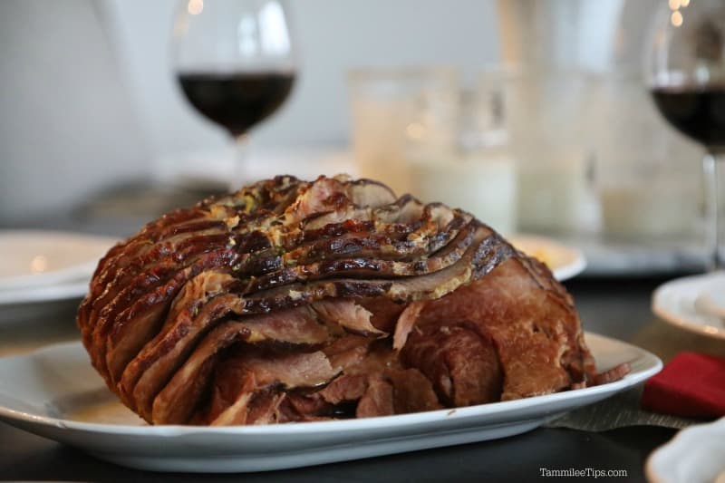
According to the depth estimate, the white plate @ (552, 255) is 1.05 m from the camera.
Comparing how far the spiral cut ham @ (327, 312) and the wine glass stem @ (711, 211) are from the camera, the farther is the wine glass stem.
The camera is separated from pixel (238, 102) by 1.29 m.
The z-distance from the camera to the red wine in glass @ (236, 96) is 1.29 m.
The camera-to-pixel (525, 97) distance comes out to 1.31 m.
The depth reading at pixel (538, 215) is 1.31 m.
